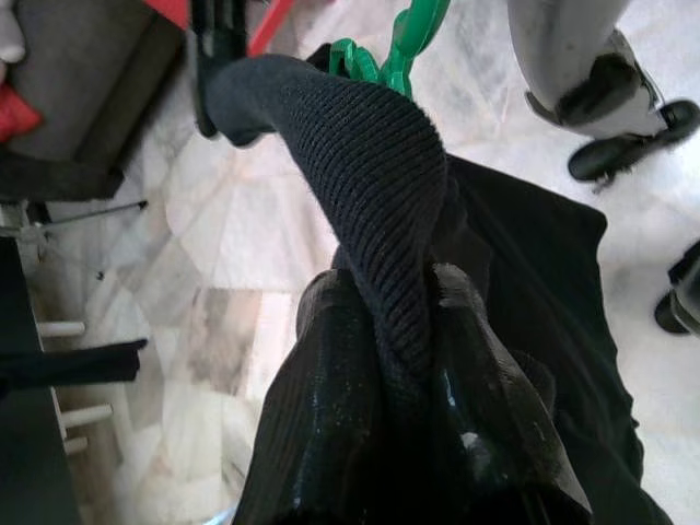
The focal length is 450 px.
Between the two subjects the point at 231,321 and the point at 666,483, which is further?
the point at 231,321

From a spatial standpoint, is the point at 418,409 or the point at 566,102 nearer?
the point at 418,409

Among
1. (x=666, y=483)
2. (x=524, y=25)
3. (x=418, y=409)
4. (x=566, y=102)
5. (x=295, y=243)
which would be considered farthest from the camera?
(x=295, y=243)

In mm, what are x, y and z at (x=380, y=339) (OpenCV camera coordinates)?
(4, 11, 64)

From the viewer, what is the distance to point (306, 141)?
7.3 centimetres

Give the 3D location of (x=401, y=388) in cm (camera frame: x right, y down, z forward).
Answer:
(0.7, 1.8, 6.1)

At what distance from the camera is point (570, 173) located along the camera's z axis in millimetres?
759

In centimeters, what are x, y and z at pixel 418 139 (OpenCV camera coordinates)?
(1.0, -1.9, 6.9)

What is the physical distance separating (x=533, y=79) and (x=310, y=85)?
0.379 m

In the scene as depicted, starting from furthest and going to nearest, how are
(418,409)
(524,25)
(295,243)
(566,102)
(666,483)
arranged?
(295,243), (666,483), (566,102), (524,25), (418,409)

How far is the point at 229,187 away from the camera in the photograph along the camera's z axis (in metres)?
1.247

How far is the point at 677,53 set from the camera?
686 mm

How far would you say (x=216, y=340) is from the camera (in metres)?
1.226

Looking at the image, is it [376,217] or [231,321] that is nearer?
[376,217]

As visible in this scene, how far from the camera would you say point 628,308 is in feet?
2.307

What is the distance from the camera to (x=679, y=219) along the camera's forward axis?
676 millimetres

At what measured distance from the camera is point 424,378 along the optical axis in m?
0.061

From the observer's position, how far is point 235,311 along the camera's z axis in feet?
3.904

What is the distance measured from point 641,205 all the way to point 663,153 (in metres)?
0.086

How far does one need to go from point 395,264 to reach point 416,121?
23 mm

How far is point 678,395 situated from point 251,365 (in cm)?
90.0
